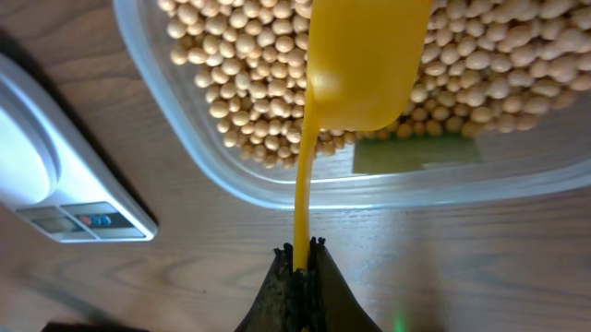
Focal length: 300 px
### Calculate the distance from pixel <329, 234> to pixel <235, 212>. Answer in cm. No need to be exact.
roughly 8 centimeters

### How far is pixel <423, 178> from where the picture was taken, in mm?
113 millimeters or so.

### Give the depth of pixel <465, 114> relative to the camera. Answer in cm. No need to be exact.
About 12 centimeters.

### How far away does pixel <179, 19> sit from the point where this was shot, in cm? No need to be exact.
Somewhere near 10 centimeters.

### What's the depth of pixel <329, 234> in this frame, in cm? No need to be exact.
Roughly 25 centimeters.

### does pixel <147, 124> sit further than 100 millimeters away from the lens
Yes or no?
yes

